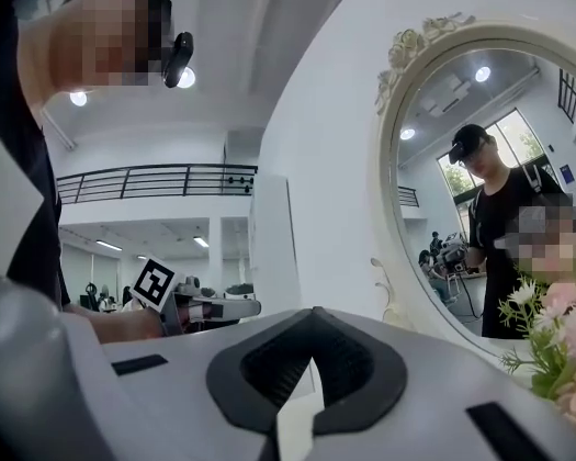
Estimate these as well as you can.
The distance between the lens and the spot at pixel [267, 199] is 1169 mm.
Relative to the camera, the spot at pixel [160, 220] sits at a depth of 2828 mm.
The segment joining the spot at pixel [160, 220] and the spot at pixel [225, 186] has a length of 1426 mm.
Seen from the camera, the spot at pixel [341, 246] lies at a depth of 561 mm.
